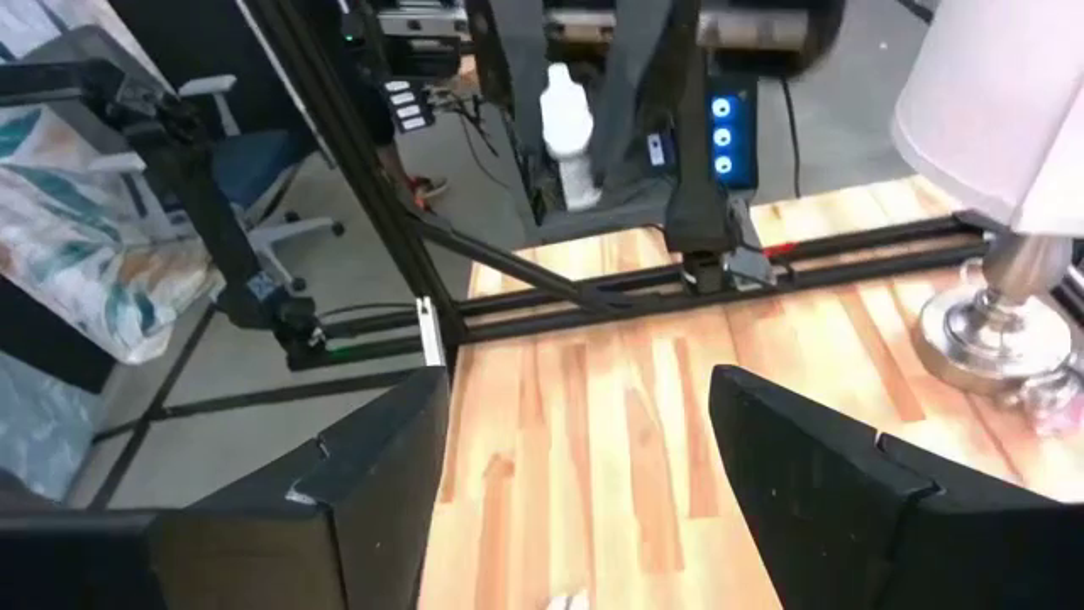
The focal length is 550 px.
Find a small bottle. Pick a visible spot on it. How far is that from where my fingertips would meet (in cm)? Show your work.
Where the fingertips would meet: pixel (592, 394), depth ~ 10.9 cm
Small bottle: pixel (566, 110), depth ~ 17.8 cm
Forward = object depth - fingertip depth = 17.8 - 10.9 = 6.9 cm
Right of the fingertips ~ -0.1 cm
Down from the fingertips ~ -8.0 cm
Total distance = sqrt(forward**2 + right**2 + down**2) = sqrt(6.9**2 + (-0.1)**2 + (-8.0)**2) = 10.6 cm
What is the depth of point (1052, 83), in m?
0.32
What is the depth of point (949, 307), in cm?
59.6
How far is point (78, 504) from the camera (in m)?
1.94
